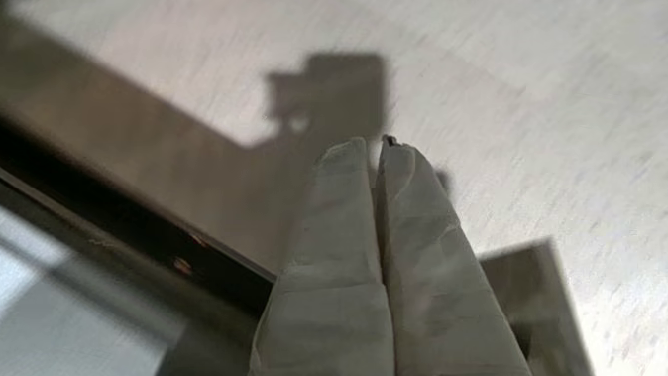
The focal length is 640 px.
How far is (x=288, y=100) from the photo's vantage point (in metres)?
0.40

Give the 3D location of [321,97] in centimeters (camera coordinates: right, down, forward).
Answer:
(-0.9, -5.6, 39.5)

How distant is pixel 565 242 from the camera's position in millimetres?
377

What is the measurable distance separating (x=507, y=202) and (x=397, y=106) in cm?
8.8

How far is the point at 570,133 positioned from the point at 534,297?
100 mm

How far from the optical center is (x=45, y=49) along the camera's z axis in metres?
0.40

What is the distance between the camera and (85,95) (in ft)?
1.30

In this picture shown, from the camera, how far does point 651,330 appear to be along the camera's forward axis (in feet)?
1.22

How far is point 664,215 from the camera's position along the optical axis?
0.38 m

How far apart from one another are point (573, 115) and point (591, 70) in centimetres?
3.0

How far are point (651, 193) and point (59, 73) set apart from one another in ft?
1.22

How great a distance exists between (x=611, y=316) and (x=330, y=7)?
0.825ft

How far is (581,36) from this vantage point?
1.299 feet

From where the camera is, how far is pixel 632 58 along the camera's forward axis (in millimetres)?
393

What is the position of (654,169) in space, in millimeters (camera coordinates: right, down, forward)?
(190, -11, 383)

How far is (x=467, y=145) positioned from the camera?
387mm

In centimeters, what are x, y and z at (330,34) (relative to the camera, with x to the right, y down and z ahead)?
(-0.3, -9.6, 40.0)

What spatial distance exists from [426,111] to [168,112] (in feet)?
0.53
